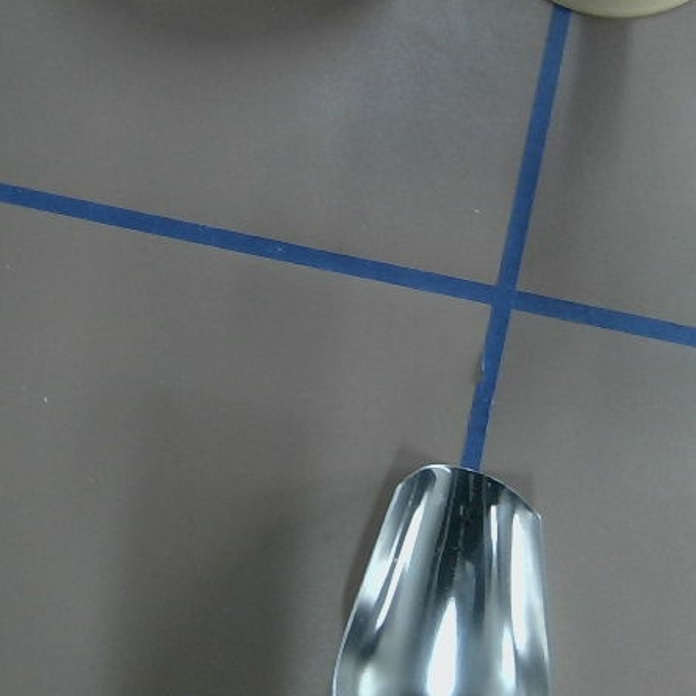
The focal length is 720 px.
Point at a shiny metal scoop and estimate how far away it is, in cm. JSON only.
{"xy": [444, 642], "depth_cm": 33.0}
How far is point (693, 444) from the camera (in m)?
0.361
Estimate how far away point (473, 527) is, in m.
0.344
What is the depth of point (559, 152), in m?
0.375
